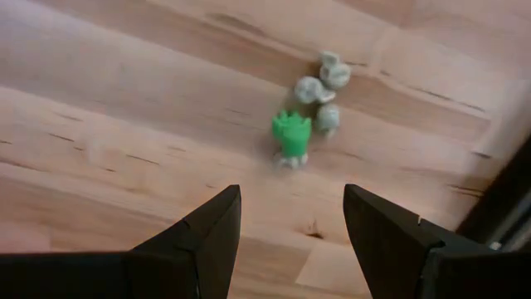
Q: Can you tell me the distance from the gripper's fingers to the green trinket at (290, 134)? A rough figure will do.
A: 1in
